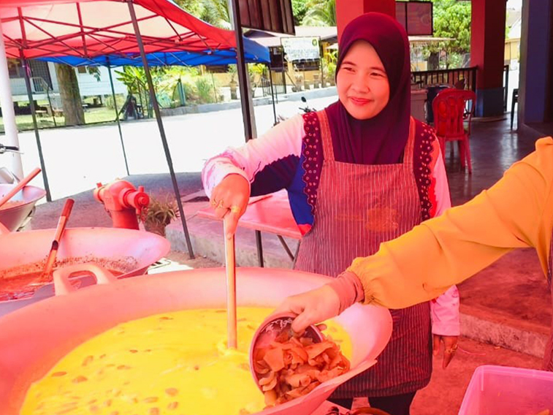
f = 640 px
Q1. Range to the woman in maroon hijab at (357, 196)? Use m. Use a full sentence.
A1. In camera coordinates, the woman in maroon hijab at (357, 196) has a depth of 1.703 m.

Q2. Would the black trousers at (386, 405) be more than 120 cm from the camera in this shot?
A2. yes

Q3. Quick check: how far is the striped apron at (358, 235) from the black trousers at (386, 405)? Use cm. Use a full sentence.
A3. Going straight from the striped apron at (358, 235) to the black trousers at (386, 405) covers 48.7 cm.

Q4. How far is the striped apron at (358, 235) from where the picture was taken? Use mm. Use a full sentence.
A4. The estimated depth of the striped apron at (358, 235) from the camera is 1716 mm.

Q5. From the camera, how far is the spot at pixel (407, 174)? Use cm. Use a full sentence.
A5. The estimated depth of the spot at pixel (407, 174) from the camera is 170.8 cm.

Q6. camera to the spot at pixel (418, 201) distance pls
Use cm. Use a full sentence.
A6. From the lens, the spot at pixel (418, 201) is about 170.9 cm away.

